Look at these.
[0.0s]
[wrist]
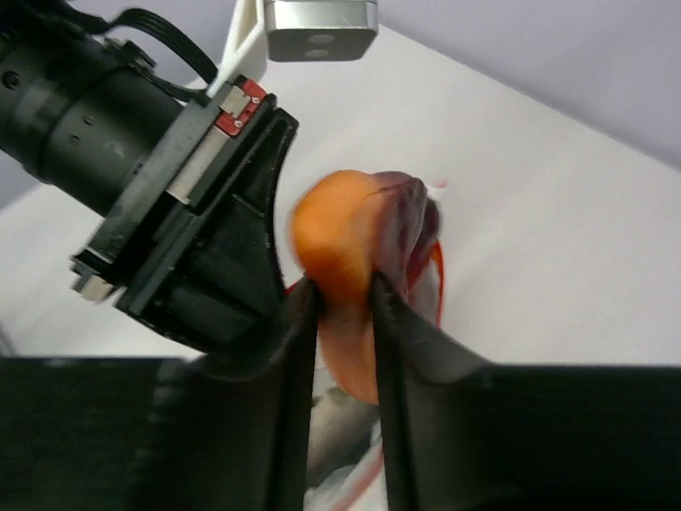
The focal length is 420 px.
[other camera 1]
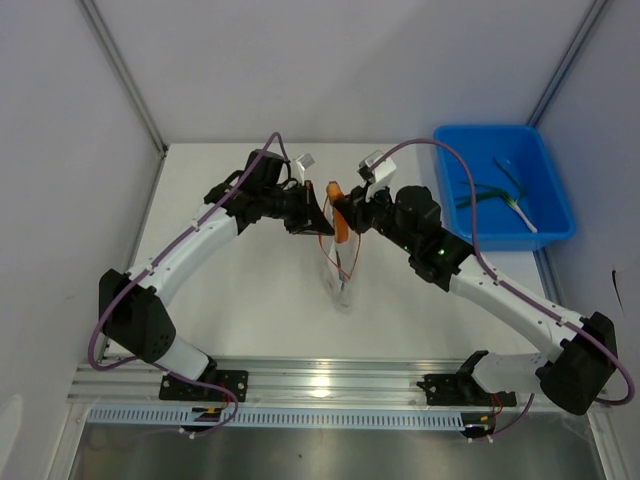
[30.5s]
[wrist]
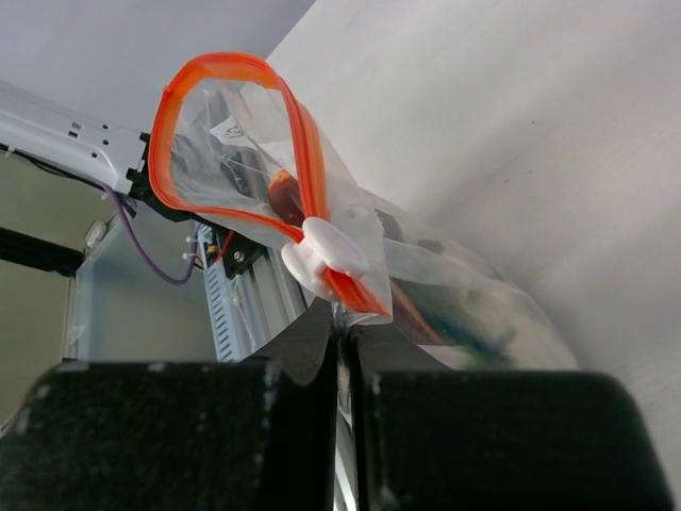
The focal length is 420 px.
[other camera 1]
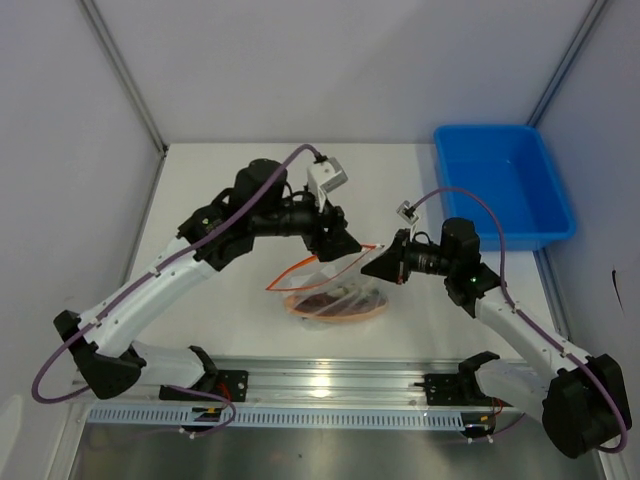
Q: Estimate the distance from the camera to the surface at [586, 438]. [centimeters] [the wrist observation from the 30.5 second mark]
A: 3.9 cm.
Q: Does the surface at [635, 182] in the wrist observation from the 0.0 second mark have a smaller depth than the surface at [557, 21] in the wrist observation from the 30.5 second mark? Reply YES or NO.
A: NO.
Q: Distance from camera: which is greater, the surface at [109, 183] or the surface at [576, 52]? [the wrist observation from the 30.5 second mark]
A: The surface at [109, 183].
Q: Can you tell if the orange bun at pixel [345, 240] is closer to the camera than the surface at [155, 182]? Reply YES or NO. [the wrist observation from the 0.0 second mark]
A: YES.
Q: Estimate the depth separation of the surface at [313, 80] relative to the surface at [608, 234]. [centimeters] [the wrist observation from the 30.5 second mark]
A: 31.4 cm.
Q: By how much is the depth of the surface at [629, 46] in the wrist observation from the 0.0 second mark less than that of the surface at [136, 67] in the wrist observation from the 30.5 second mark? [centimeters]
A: 24.3 cm.
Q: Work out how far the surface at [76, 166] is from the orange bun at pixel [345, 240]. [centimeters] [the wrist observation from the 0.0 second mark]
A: 11.4 cm.
